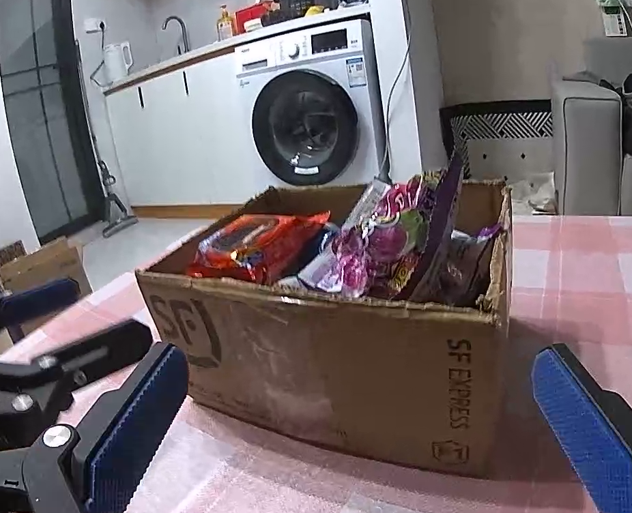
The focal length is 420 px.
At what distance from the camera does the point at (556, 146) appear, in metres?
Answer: 1.512 metres.
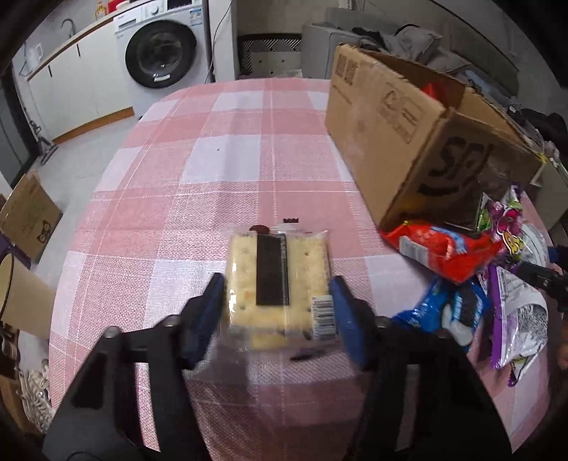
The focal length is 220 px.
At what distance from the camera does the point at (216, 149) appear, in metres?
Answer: 0.239 metres.
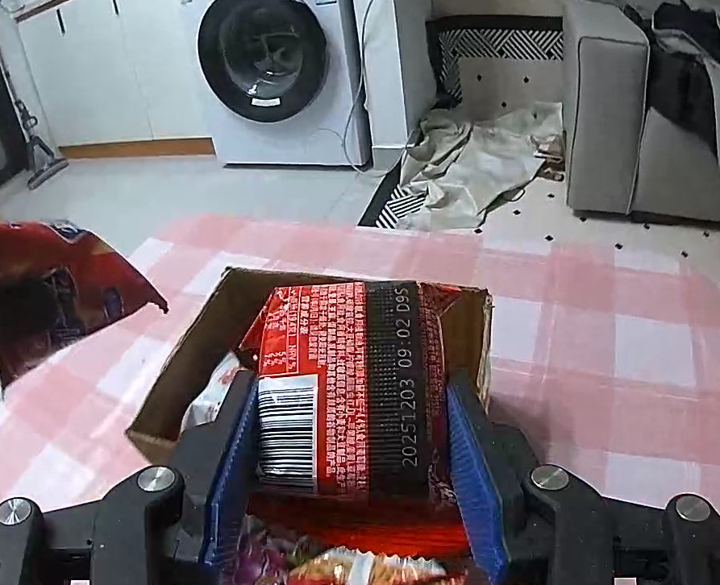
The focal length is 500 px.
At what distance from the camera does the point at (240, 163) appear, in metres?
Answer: 2.181 metres.
